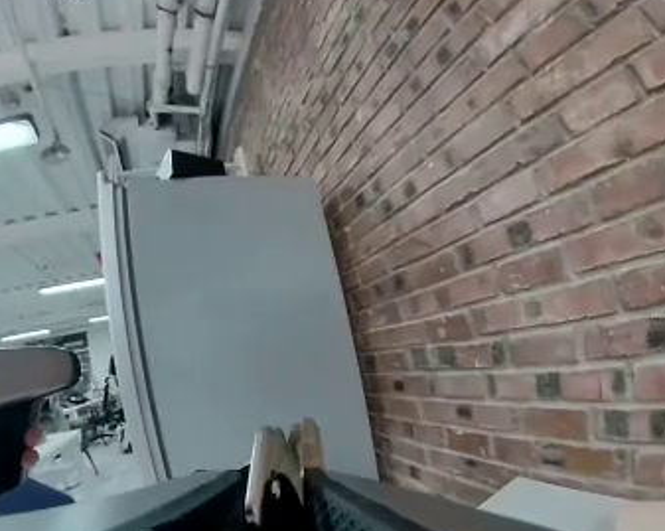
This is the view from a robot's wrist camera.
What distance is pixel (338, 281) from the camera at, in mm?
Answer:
793 millimeters
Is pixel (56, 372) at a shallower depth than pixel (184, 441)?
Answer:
yes
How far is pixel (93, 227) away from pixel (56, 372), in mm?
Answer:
3568 millimeters
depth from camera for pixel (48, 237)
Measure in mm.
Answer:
2450 millimeters
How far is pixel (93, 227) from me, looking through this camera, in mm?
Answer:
2686 millimeters
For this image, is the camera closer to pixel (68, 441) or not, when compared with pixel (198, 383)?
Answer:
no
